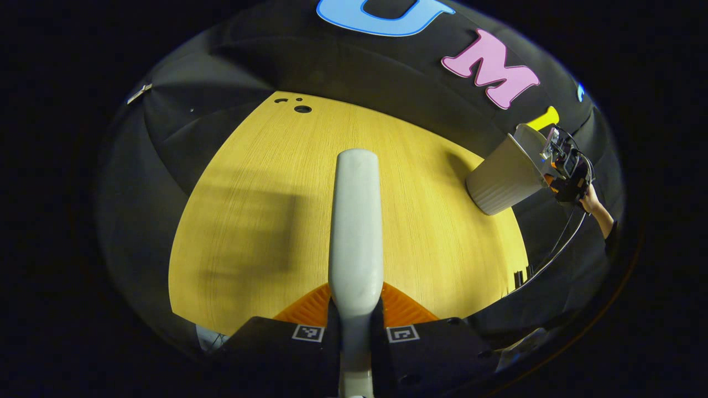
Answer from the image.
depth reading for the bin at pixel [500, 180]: 0.363 m
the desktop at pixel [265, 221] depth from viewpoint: 0.243 m
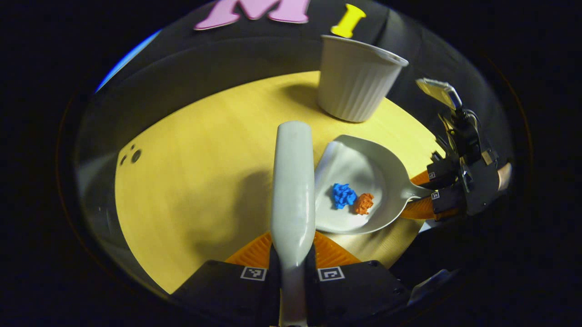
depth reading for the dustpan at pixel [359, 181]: 0.217 m
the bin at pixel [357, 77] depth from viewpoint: 0.188 m
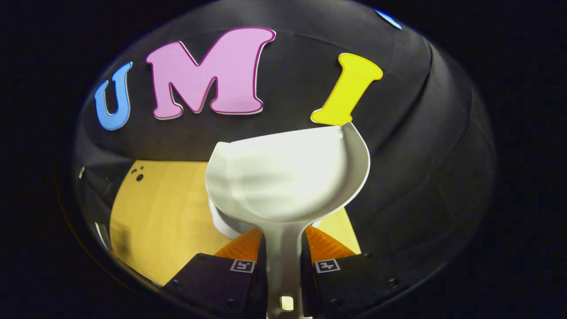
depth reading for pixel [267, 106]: 0.346 m
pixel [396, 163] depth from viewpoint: 0.420 m
